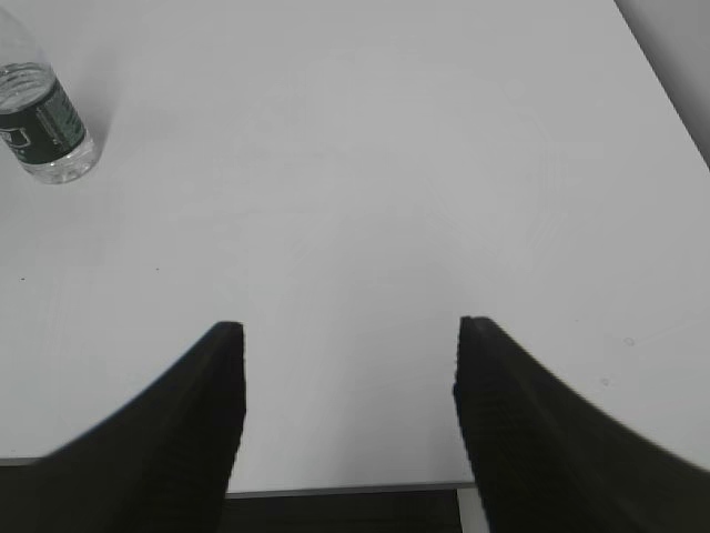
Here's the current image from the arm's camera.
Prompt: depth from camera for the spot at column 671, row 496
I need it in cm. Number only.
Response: 6.0

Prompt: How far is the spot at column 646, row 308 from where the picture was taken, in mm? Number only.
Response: 390

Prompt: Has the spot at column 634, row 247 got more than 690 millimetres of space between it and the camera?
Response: Nope

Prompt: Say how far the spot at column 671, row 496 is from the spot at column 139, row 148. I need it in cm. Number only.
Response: 47.7

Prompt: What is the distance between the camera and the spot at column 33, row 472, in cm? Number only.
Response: 6.8

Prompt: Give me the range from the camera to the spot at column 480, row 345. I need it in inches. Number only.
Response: 4.0

